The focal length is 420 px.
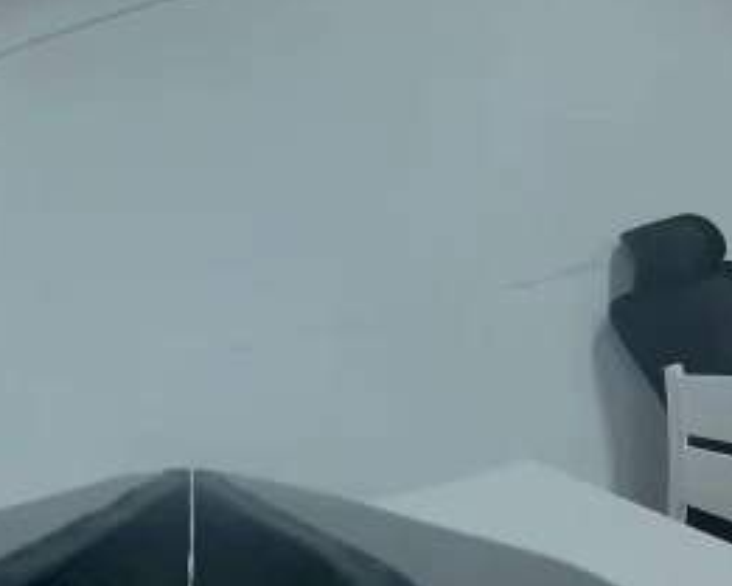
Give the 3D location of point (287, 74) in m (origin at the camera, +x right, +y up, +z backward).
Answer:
(-0.183, 0.595, -1.064)

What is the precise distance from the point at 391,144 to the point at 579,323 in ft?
2.196

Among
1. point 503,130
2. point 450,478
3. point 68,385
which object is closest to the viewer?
point 68,385

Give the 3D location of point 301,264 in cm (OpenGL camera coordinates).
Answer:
(-15.0, 6.6, -101.2)

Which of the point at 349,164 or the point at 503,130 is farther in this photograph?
the point at 503,130

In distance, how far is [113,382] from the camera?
0.882 metres

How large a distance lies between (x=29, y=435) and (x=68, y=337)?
288mm

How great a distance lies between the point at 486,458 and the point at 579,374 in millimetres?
323

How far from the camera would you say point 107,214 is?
0.917 m

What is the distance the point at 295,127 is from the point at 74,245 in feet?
2.170

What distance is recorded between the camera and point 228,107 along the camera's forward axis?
3.337ft

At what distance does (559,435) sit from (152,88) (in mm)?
1412

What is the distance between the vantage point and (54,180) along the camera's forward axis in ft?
2.922

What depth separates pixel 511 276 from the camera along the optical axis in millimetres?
1124

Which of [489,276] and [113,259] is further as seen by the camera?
[489,276]

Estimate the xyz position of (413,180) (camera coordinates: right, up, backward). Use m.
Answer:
(0.128, 0.280, -1.098)

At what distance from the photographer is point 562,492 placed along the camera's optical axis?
2.102ft

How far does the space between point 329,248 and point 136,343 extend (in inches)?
20.71

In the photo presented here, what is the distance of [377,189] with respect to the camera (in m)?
1.075

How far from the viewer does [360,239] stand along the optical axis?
3.446 feet

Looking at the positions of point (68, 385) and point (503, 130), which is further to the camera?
point (503, 130)

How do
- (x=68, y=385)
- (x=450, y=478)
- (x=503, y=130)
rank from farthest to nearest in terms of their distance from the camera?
1. (x=503, y=130)
2. (x=450, y=478)
3. (x=68, y=385)

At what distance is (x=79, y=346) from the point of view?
0.870m
